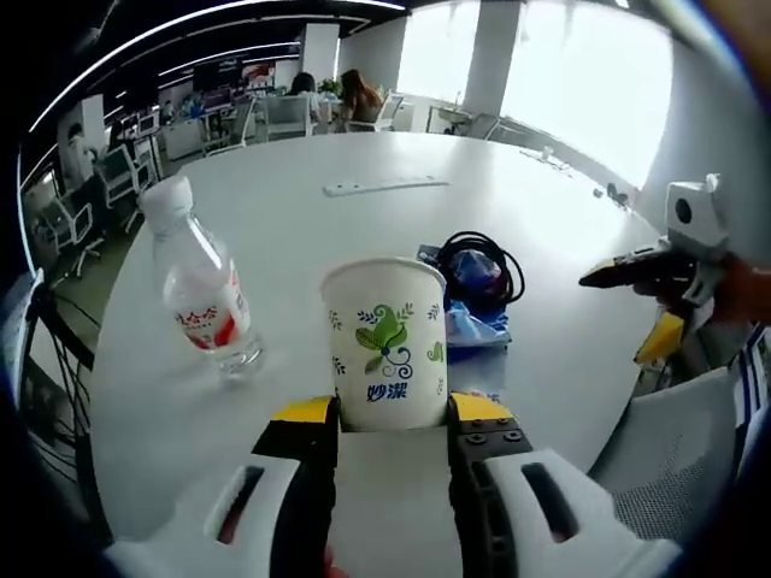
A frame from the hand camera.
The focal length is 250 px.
<question>With x increasing rightward, is the step dx from the image centre to the bottle at pixel (196, 277) positive?</question>
<answer>No</answer>
<question>Answer false or true: the paper cup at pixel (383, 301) is to the left of the bottle at pixel (196, 277).</question>
<answer>False</answer>
